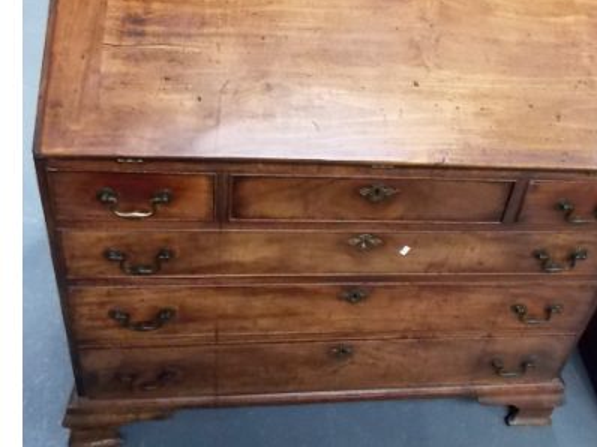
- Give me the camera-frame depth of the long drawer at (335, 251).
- 1.68 metres
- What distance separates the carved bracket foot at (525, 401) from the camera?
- 2.02 metres
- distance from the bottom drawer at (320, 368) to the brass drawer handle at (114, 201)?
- 0.58 metres
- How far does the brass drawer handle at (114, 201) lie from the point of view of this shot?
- 1.54 metres
